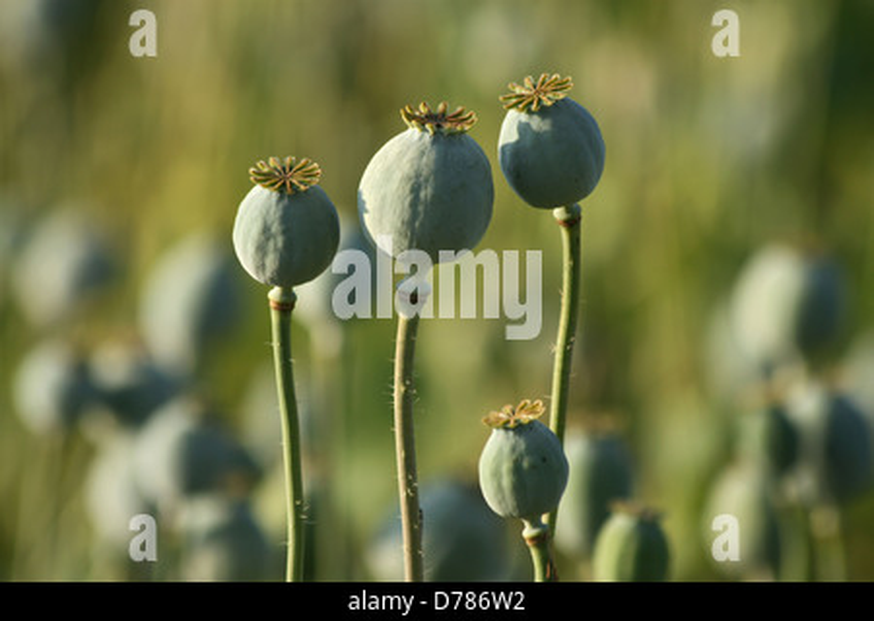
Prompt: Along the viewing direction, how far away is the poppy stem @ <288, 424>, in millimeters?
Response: 577mm

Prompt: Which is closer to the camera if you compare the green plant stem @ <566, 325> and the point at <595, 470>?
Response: the green plant stem @ <566, 325>

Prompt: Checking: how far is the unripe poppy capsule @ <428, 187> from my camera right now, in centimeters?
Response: 57.5cm

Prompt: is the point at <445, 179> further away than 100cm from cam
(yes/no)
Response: no

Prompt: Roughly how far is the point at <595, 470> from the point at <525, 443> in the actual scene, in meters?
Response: 0.176m

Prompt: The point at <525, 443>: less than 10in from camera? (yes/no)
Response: no

